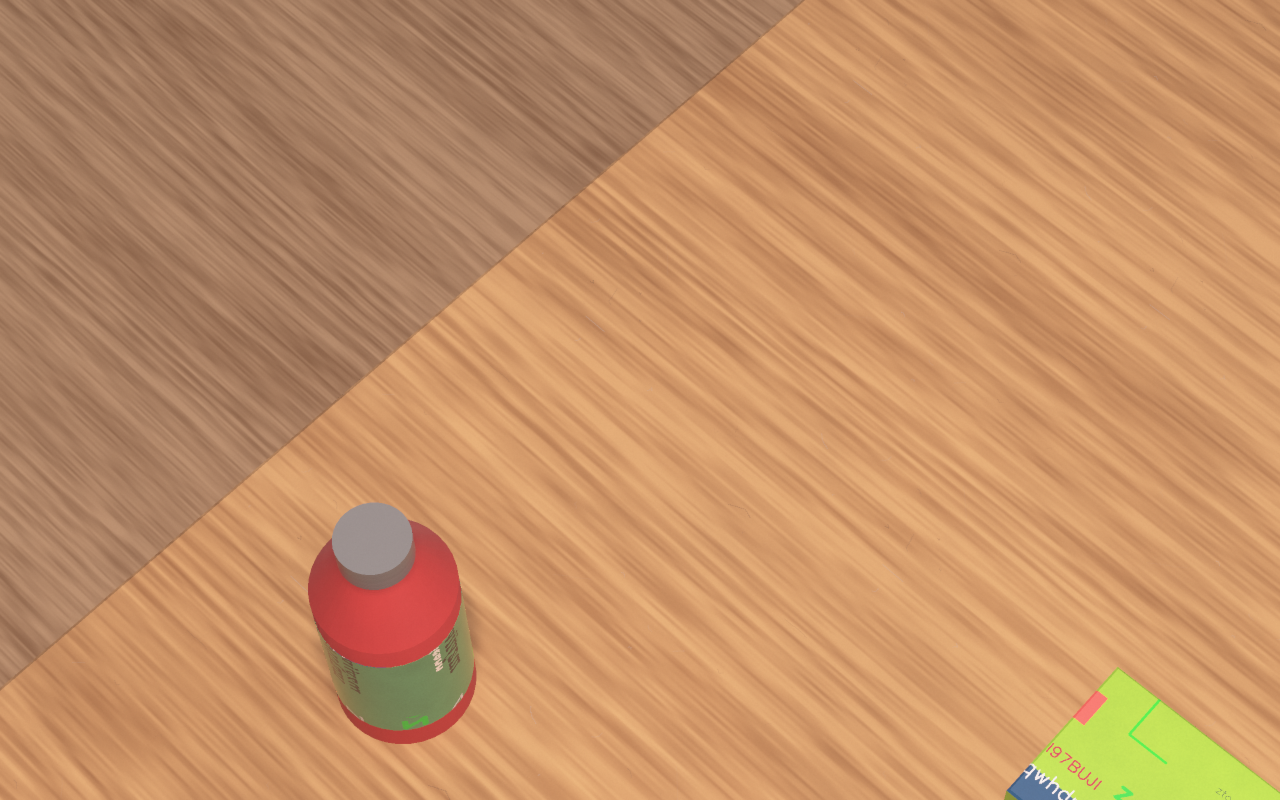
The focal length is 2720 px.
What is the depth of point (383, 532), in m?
1.008
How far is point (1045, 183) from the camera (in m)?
1.233
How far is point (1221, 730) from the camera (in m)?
1.102
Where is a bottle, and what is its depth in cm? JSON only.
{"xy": [393, 625], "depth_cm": 102.2}
